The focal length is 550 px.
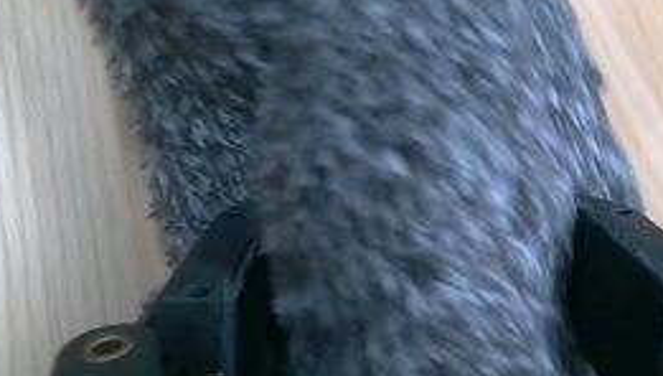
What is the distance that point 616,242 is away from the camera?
0.247ft

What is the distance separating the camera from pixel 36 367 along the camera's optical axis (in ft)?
0.310

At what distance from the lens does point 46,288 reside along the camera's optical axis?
99 mm

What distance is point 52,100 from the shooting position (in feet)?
0.364

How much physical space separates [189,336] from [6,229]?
0.054 m

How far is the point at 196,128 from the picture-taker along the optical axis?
9.2 cm

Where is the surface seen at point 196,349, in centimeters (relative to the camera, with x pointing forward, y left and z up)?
(6.5, 1.5, -1.9)

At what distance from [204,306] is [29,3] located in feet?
0.282

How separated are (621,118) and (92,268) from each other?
0.176m

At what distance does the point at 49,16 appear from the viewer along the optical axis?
117 millimetres

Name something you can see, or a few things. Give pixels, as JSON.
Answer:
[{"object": "cloth", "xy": [412, 148]}]

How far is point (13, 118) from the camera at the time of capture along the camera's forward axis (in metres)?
0.107

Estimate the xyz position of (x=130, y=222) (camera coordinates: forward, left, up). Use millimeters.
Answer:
(104, 36, -6)

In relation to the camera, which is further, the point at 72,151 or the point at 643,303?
the point at 72,151

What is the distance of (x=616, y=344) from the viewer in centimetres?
7.5

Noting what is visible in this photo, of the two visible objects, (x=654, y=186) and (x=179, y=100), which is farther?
(x=654, y=186)

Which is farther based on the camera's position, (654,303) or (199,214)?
(199,214)

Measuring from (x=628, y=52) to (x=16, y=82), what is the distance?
0.206 m
